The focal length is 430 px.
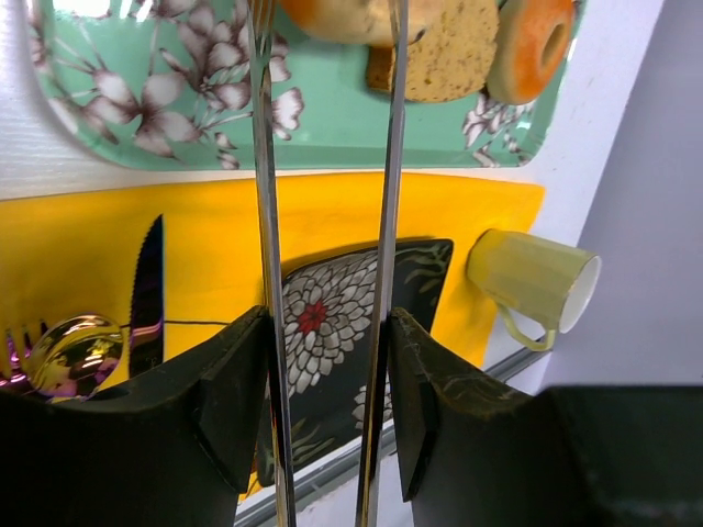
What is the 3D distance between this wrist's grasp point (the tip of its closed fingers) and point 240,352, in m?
0.05

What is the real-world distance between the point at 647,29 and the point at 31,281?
2.473 ft

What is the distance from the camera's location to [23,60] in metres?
0.17

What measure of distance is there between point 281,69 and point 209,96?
1.80 inches

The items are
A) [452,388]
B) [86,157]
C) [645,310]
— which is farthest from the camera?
[645,310]

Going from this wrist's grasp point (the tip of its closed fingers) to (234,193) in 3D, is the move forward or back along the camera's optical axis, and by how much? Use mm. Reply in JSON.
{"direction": "forward", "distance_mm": 95}

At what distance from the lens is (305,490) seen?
1.425ft

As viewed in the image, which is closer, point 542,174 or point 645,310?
point 542,174

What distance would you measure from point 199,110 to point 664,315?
2.547ft

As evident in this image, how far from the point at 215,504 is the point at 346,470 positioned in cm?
41.6

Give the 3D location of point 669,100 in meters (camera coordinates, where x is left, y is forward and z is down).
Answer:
(-0.472, 0.617, -0.242)

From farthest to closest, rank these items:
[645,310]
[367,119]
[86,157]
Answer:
[645,310] → [367,119] → [86,157]

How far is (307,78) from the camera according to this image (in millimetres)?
249

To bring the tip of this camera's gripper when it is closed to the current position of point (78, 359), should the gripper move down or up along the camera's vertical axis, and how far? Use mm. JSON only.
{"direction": "down", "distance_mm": 26}

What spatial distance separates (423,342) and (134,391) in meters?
0.07

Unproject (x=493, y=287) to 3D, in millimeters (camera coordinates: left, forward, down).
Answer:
(-154, 442, 20)

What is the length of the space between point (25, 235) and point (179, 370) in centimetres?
14.2

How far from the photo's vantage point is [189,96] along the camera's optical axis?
209 mm

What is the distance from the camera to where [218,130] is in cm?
22.6

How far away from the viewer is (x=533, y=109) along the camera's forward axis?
44.2 cm

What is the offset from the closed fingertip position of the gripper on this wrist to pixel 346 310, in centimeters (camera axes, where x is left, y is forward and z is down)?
(-0.8, 19.5, 1.7)

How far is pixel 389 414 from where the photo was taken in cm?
45.5

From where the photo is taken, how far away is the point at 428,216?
37.4cm

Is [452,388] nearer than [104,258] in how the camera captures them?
Yes

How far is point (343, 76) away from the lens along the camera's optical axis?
0.874ft

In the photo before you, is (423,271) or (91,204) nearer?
(91,204)

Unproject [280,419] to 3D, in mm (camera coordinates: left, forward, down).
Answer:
(21, 143, 51)
